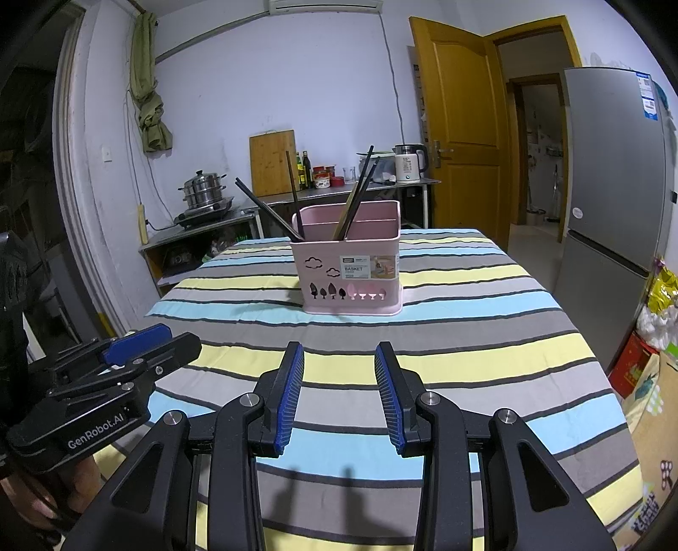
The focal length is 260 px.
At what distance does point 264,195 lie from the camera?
1623 mm

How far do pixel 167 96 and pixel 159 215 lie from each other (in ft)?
2.954

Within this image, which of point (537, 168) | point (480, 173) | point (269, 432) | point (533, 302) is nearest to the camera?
point (269, 432)

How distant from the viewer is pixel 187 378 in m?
0.275

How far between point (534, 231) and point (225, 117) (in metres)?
3.410

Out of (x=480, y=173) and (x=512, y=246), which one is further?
(x=512, y=246)

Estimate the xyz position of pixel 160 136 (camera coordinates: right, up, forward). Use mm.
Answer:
(-1178, 986, 1229)

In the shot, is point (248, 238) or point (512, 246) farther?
point (512, 246)

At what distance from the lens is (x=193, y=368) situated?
0.292 meters

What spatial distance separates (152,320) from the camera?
0.404 m

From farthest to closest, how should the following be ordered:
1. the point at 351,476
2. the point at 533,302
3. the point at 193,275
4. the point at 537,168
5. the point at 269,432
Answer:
the point at 537,168
the point at 193,275
the point at 533,302
the point at 351,476
the point at 269,432

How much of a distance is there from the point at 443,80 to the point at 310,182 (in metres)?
1.183

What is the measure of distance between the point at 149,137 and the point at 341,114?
1334 millimetres

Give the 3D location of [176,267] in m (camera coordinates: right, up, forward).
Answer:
(-0.989, 0.108, 1.387)

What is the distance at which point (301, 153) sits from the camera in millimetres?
1600

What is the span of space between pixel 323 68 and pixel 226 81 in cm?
68.7

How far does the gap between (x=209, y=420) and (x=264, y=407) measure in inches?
0.76

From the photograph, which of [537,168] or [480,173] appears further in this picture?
[537,168]

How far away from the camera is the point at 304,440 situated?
0.658 feet

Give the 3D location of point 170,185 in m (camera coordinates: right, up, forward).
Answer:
(-1.173, 0.696, 1.469)

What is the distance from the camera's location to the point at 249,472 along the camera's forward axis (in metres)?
0.051

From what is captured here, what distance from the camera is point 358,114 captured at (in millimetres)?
1557

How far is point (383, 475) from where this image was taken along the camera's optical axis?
6.38 inches
